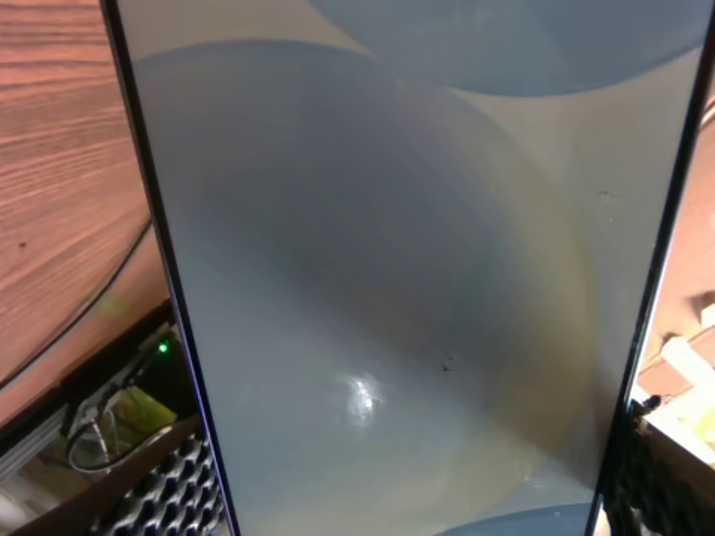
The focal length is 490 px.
distance from camera to the spot at (465, 106): 63 millimeters
the spot at (462, 511) distance from viewpoint: 92 millimeters
the spot at (595, 463) distance from viewpoint: 84 millimeters
the spot at (164, 499) vs the spot at (169, 395) closest: the spot at (164, 499)
